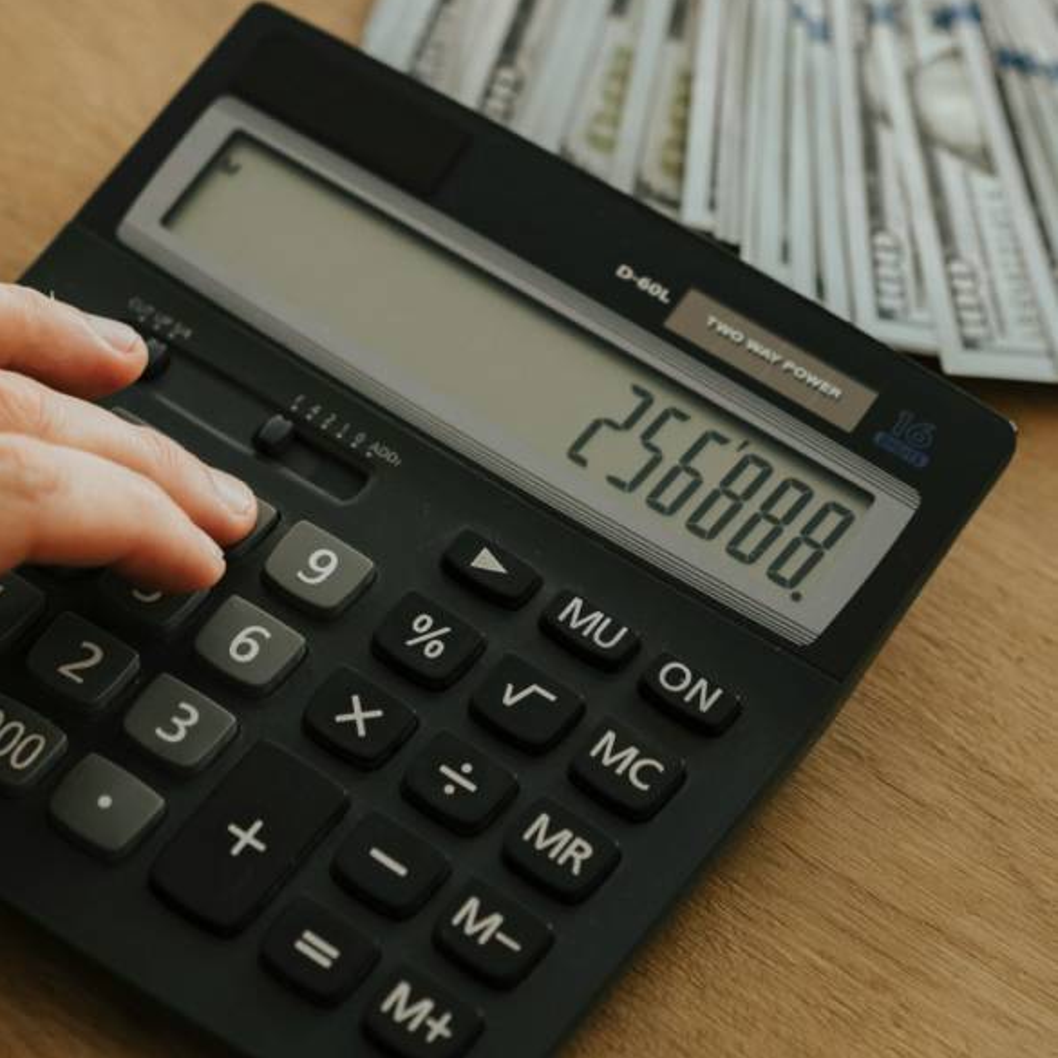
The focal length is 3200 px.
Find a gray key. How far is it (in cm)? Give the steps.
Location: (105, 807)
Endpoints: (56, 787), (152, 825)
Apparent size = sqrt((152 - 56)**2 + (825 - 787)**2) = 103 px
Real size ~ 1.4 cm
Depth = focal length * real size / apparent size = 3200 * 1.4 / 103 = 43.5 cm
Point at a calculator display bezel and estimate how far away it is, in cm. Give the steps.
Location: (529, 286)
Endpoints: (161, 169), (885, 557)
Apparent size = sqrt((885 - 161)**2 + (557 - 169)**2) = 821 px
Real size ~ 12.3 cm
Depth = focal length * real size / apparent size = 3200 * 12.3 / 821 = 47.9 cm
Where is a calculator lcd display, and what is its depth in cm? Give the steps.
Location: (536, 389)
Endpoints: (192, 185), (858, 585)
Apparent size = sqrt((858 - 192)**2 + (585 - 185)**2) = 777 px
Real size ~ 11.5 cm
Depth = focal length * real size / apparent size = 3200 * 11.5 / 777 = 47.4 cm
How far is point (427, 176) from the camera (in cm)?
49.2
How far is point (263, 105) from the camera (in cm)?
50.0
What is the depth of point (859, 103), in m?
0.564
